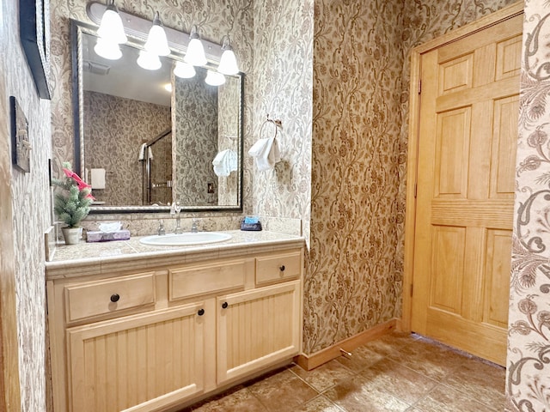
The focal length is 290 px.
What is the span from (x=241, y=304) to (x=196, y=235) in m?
0.55

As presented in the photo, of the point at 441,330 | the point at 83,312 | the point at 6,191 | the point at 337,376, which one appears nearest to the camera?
the point at 6,191

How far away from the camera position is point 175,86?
6.34 feet

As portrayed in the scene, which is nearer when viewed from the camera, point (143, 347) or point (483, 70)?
point (143, 347)

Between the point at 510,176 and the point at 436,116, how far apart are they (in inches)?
24.9

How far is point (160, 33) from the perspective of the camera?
1.72 meters

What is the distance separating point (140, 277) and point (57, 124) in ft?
3.28

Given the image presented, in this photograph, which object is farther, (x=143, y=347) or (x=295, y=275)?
(x=295, y=275)

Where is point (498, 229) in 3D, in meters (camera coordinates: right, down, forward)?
(1.39, 0.15, 1.82)

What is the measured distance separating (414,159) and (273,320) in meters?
1.57

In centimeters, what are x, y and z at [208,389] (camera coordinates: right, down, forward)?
(-34, 92, 148)

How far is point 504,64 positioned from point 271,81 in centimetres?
145

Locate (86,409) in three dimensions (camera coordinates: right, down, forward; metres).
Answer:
(-0.75, 0.82, 1.17)

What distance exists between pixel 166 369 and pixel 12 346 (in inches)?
47.2

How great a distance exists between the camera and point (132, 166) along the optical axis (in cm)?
179

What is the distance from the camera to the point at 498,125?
1811 millimetres

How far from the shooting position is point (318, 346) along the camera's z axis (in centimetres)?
191

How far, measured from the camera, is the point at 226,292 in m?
1.52

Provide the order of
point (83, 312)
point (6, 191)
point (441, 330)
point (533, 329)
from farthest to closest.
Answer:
point (441, 330)
point (83, 312)
point (533, 329)
point (6, 191)

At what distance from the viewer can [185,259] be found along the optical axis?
1.36 m

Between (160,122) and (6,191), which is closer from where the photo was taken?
(6,191)

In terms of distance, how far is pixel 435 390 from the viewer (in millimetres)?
1637

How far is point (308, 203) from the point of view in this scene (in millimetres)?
1807
